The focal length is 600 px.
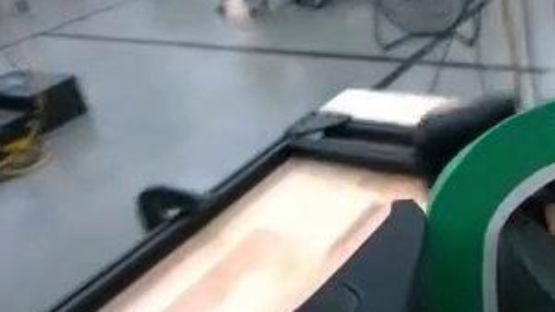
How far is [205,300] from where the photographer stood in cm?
55.4

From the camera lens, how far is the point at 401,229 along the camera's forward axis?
0.093 meters

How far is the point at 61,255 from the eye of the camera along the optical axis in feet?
7.495

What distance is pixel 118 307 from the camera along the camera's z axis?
56.0 cm

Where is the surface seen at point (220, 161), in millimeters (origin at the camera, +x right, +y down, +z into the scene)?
(-233, 21, 2705)

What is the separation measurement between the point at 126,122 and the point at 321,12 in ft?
5.606

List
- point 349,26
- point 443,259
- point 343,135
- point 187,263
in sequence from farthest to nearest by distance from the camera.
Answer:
point 349,26 → point 343,135 → point 187,263 → point 443,259

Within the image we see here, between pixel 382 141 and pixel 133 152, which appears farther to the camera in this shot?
pixel 133 152

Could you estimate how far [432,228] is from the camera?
0.317ft

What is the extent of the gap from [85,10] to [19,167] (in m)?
2.507

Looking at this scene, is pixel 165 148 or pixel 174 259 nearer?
pixel 174 259

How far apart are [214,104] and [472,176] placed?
3226mm

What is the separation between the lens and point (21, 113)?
125.52 inches

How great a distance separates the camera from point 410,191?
0.643 meters

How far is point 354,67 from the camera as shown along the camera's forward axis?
3444 millimetres

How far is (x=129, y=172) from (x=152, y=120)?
524 millimetres

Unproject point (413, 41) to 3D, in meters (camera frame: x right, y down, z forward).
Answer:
(0.812, -0.683, 3.467)

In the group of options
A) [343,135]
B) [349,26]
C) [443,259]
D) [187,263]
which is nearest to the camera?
[443,259]

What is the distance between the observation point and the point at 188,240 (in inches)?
24.92

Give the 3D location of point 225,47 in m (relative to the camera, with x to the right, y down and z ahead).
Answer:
(-0.321, -0.717, 4.044)

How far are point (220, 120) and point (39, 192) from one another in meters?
0.838

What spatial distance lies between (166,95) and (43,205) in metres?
1.100
